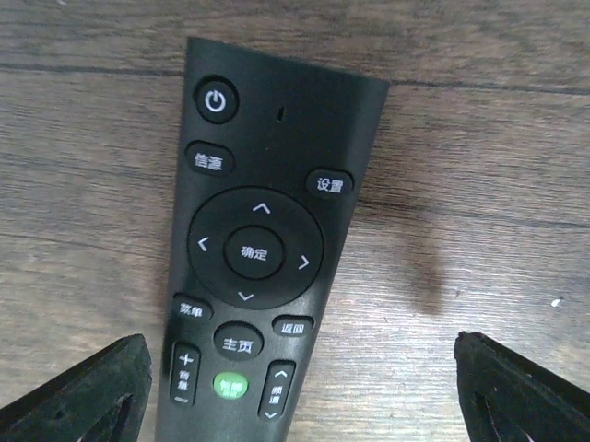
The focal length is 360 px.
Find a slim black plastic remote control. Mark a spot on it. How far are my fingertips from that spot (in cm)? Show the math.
Where the fingertips would meet: pixel (301, 355), depth ≈ 9.5 cm
Slim black plastic remote control: pixel (277, 131), depth ≈ 7.0 cm
Ahead = object depth - fingertip depth = 7.0 - 9.5 = -2.5 cm
Right of the fingertips ≈ -0.5 cm
Down from the fingertips ≈ -5.3 cm
Straight-line distance = √(ahead² + right² + down²) = √((-2.5)² + (-0.5)² + (-5.3)²) = 5.9 cm
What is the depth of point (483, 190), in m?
0.089
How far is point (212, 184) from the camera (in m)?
0.074
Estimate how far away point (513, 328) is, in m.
0.106
